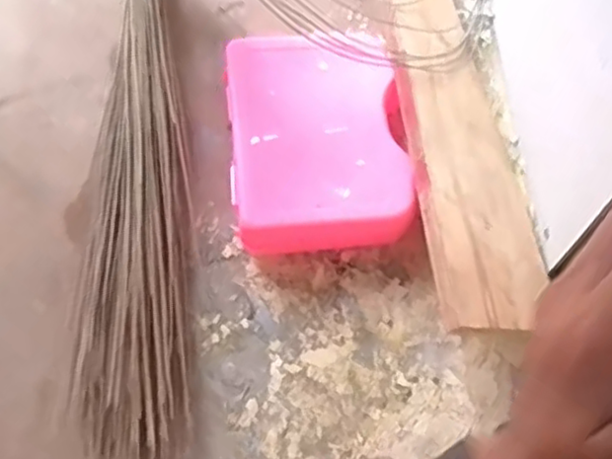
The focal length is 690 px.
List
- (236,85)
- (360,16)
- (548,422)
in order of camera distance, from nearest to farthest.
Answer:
1. (548,422)
2. (236,85)
3. (360,16)

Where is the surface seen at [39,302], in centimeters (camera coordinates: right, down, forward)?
(-23.1, 6.5, 61.4)

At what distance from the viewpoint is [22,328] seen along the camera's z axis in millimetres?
608

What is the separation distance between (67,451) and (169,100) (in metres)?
0.339

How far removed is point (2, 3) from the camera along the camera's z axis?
815mm

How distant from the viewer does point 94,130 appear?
2.275 feet

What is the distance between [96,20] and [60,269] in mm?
339

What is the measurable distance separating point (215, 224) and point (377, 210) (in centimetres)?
16.0

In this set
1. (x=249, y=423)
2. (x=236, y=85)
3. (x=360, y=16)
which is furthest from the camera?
(x=360, y=16)

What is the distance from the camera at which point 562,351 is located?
0.215m

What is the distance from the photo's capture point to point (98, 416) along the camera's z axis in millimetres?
578

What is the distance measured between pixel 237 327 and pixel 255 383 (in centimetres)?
5.3

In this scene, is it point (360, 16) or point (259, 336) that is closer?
point (259, 336)

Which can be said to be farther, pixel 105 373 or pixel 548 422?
pixel 105 373

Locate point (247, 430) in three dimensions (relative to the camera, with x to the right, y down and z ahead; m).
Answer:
(-0.049, 0.169, 0.574)

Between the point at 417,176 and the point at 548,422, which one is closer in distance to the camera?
the point at 548,422

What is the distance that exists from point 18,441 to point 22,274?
146mm

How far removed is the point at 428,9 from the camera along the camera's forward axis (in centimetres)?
71.0

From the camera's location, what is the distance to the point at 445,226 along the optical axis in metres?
0.571

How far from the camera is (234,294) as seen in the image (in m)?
0.625

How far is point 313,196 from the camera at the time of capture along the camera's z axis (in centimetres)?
60.8

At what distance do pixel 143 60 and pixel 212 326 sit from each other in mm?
275

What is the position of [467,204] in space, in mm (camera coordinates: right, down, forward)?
(141, -21, 595)
